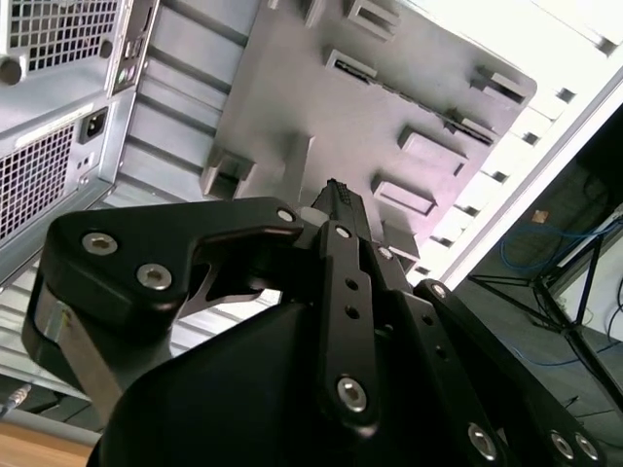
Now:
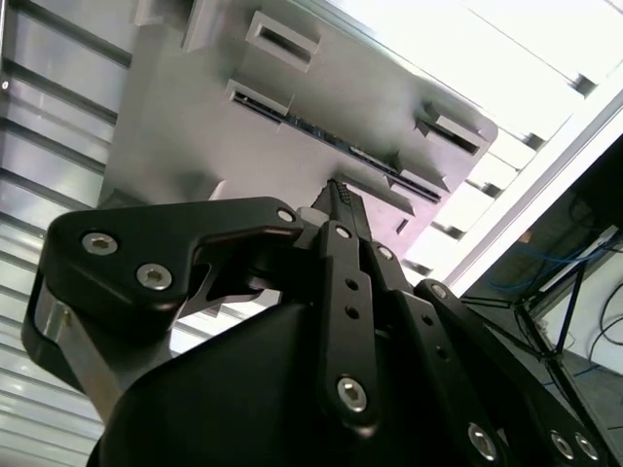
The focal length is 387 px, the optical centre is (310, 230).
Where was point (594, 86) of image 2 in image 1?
[615, 46]
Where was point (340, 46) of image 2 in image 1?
[413, 22]
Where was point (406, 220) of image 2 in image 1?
[462, 164]
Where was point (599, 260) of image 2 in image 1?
[615, 234]
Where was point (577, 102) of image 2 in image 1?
[601, 61]
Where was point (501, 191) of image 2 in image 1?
[538, 139]
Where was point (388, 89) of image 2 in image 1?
[450, 55]
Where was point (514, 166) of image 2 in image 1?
[549, 117]
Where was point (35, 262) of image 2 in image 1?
hidden
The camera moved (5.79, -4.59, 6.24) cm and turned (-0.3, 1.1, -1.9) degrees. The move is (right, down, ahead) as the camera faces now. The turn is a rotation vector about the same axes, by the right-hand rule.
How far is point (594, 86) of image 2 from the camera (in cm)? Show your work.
Match in image 1: (615, 46)
Lens distortion: small
Corrected for the turn = (615, 46) rotated by (0.3, -1.1, 1.9) degrees = (610, 56)
Disparity in y = 56 - 86 = -30 px
Pixels from centre = 56 - 230 = -174 px
Depth = (focal length * move down - pixels from centre * move ahead) / disparity = (387 * (-4.59) - (-174) * 6.24) / (-30) = (-1776.33 - (-1085.76)) / (-30) = -690.57 / (-30) = 23.0 cm
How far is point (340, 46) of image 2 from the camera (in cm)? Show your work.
Match in image 1: (413, 22)
Lens distortion: small
Corrected for the turn = (413, 22) rotated by (0.3, -1.1, 1.9) degrees = (412, 24)
Disparity in x = 412 - 340 = 72 px
Pixels from centre = 412 - 310 = 102 px
Depth = (focal length * move right - pixels from centre * move ahead) / disparity = (387 * 5.79 - 102 * 6.24) / 72 = (2240.73 - 636.48) / 72 = 1604.25 / 72 = 22.3 cm
